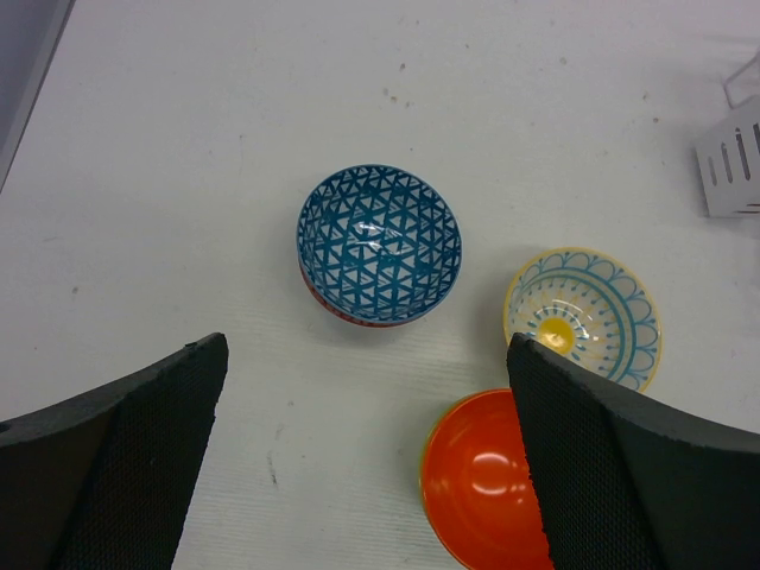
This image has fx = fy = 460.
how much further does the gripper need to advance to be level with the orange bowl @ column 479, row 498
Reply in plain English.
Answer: 2.2 cm.
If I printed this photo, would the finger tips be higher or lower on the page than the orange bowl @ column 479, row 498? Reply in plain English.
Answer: In the photo, the finger tips appear higher than the orange bowl @ column 479, row 498.
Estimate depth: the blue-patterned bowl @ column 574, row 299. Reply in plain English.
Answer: It's 38.3 cm away.
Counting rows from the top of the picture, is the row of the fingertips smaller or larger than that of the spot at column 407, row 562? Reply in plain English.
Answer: The row number is smaller for the fingertips.
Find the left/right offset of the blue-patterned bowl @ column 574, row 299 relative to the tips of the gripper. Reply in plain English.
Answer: Maybe 16.4 cm right.
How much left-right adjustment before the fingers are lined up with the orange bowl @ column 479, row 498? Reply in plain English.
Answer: About 7.1 cm right.
